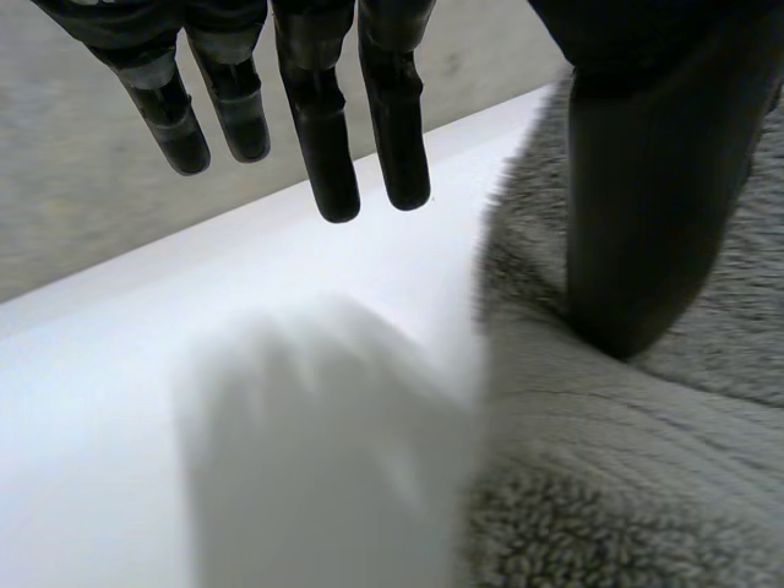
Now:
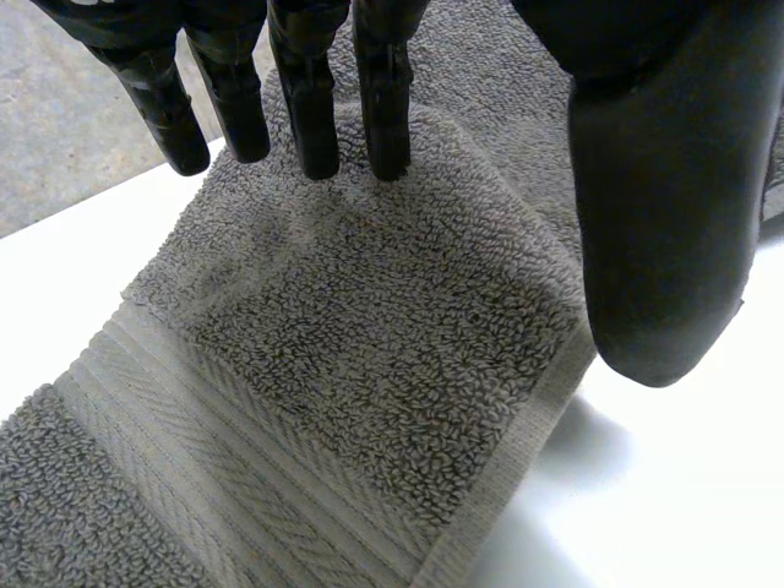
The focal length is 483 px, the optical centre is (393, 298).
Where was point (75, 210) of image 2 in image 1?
[189, 233]
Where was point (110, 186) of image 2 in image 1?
[224, 211]
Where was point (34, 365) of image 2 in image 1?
[178, 423]
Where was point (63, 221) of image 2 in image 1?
[177, 245]
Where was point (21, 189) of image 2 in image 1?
[137, 208]
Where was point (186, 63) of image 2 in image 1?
hidden
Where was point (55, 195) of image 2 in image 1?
[169, 217]
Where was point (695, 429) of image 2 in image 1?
out of view
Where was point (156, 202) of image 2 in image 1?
[285, 232]
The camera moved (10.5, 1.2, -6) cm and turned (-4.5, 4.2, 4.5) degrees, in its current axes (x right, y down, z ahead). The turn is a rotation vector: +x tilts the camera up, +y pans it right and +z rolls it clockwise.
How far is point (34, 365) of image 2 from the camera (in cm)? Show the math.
Same point in image 1: (178, 423)
Lens distortion: small
With the camera's turn undone = (178, 423) rotated by (4.5, -4.2, -4.5) degrees = (148, 405)
Parallax in x = 148 − 34 = 114 px
Pixels from centre = 148 − 393 = -245 px
Depth = (focal length × move right − pixels from centre × move ahead) / parallax = (483 × 10.5 − (-245) × (-6)) / 114 = (5071.5 − 1470) / 114 = 3601.5 / 114 = 31.6 cm
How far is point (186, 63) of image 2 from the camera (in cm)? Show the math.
Same point in image 1: hidden, so can't triangulate
Estimated depth ≈ 59.4 cm
